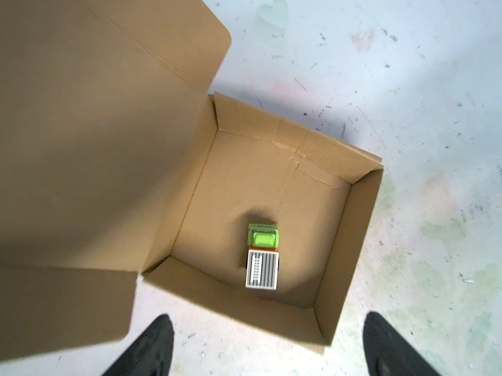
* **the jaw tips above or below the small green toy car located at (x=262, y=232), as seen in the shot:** below
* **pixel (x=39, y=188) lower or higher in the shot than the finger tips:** higher
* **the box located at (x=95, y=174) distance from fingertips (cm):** 13.6
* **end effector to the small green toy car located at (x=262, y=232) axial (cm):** 12.2
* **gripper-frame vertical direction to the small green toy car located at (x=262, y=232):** down
